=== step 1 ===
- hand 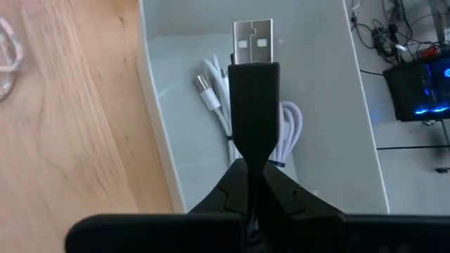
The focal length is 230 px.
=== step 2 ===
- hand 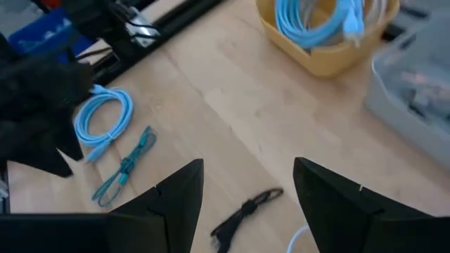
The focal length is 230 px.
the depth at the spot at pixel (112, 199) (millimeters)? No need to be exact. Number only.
378

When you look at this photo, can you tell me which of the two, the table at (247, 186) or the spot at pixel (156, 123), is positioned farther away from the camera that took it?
spot at pixel (156, 123)

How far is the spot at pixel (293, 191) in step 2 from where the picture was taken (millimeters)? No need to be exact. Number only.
310

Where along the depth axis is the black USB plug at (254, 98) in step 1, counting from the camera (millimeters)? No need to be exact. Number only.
75

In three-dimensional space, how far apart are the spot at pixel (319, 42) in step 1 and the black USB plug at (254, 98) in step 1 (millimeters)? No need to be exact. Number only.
131

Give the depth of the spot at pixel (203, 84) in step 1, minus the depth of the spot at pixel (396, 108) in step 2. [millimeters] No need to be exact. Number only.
-106

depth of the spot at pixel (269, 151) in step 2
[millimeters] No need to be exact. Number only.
347

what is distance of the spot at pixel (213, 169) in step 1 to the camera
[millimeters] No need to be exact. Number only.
181

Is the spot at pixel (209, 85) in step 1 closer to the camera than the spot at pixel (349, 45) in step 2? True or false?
True.

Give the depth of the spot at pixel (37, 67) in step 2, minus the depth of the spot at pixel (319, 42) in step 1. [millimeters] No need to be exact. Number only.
61

